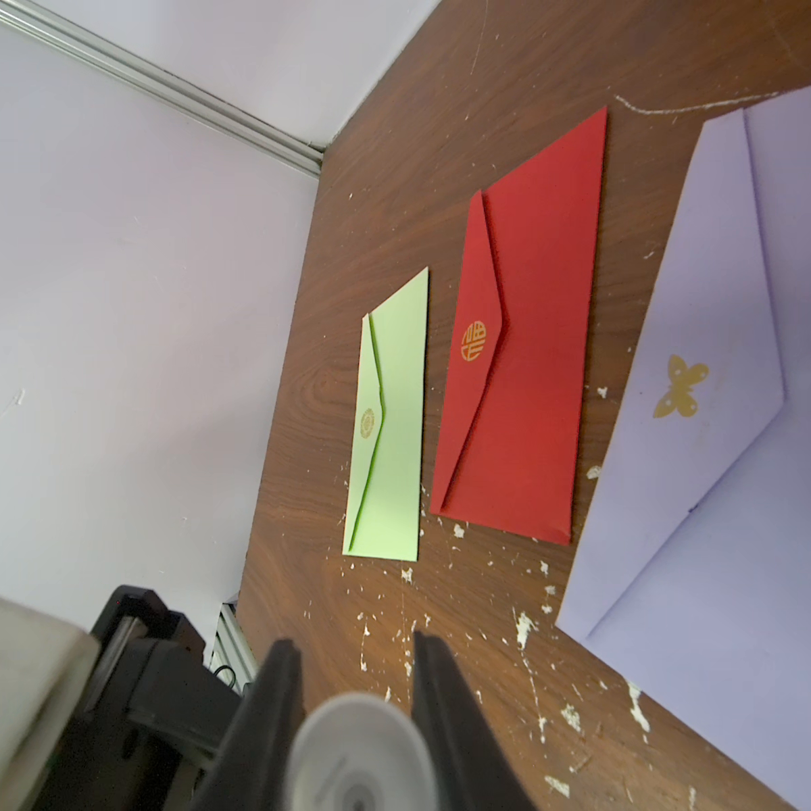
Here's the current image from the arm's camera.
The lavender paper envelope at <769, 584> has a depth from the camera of 16 cm.
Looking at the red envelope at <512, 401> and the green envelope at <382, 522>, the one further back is the green envelope.
